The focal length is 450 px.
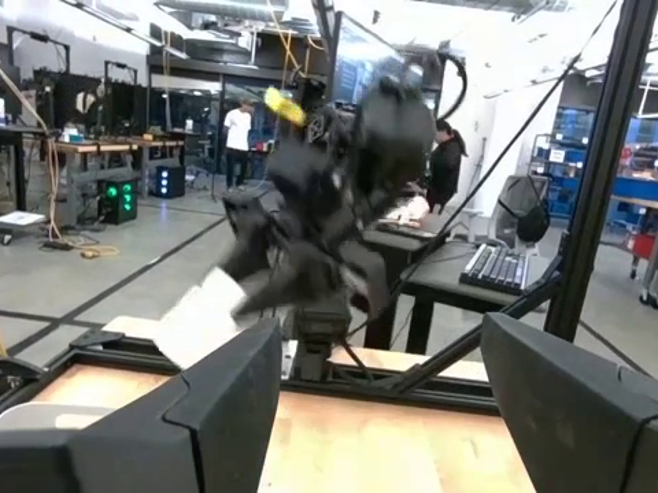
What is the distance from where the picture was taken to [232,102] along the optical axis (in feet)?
19.20

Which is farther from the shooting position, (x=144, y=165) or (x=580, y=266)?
(x=144, y=165)

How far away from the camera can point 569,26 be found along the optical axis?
482.0 cm

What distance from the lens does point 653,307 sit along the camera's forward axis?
408.6 cm

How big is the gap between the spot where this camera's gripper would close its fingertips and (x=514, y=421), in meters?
0.04

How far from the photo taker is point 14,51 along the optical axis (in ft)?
14.36

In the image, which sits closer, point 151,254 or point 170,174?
point 151,254

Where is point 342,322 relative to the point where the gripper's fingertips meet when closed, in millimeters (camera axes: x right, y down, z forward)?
(7, 93, 548)

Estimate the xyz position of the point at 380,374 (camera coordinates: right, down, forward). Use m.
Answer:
(0.085, 0.212, 0.730)

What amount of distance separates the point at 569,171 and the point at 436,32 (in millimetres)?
2277

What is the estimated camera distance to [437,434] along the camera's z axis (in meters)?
0.62

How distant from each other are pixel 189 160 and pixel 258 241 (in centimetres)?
598.7

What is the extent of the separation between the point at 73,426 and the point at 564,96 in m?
5.87

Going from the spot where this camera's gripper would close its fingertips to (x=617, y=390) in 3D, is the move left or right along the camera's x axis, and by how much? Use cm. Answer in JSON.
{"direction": "right", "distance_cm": 3.0}

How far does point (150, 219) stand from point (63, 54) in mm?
1942

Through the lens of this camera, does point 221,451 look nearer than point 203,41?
Yes

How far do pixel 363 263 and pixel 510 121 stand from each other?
559.1 cm

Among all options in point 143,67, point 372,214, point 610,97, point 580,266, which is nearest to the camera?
point 372,214

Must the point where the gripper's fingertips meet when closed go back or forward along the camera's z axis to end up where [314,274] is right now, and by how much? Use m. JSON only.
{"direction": "forward", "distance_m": 0.239}

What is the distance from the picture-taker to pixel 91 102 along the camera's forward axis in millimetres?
4672

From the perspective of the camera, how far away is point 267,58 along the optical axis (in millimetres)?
5773

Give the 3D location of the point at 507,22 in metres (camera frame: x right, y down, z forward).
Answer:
(2.051, -2.570, 5.037)

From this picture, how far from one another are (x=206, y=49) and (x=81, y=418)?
609.6 centimetres

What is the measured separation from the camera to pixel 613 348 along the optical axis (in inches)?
121.34

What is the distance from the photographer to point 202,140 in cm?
593.2

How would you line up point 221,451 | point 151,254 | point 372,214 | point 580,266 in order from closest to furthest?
point 221,451, point 372,214, point 580,266, point 151,254

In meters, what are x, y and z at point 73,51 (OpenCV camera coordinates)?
(-2.919, -2.230, 5.103)
